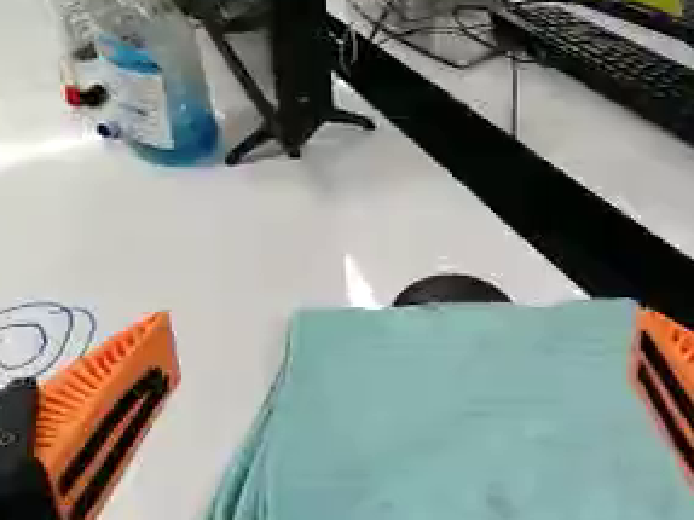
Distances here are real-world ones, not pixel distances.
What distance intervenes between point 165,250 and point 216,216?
0.052 metres

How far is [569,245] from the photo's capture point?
0.498 meters

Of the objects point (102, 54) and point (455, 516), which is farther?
point (102, 54)

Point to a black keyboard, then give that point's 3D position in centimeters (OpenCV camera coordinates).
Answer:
(668, 100), at (32.5, -16.0, 54.4)

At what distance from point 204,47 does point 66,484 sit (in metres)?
0.739

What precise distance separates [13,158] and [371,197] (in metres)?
0.352

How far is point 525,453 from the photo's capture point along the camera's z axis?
0.302m

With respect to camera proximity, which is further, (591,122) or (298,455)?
(591,122)

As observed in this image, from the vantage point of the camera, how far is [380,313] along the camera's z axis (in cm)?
38.1

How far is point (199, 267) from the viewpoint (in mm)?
448

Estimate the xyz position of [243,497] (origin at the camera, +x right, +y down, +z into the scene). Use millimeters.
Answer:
(-48, 110, 289)

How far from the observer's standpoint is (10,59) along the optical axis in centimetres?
75.2

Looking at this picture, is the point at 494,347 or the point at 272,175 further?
the point at 272,175

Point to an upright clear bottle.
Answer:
(153, 71)

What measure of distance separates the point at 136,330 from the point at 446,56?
2.032 feet

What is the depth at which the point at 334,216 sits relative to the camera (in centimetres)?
48.6

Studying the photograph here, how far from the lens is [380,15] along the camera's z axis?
0.803 meters

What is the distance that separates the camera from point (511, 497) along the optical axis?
0.945 ft

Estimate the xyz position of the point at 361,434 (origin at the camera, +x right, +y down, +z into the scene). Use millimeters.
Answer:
(9, 91, 318)

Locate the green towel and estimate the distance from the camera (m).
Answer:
[446, 429], 0.317 m
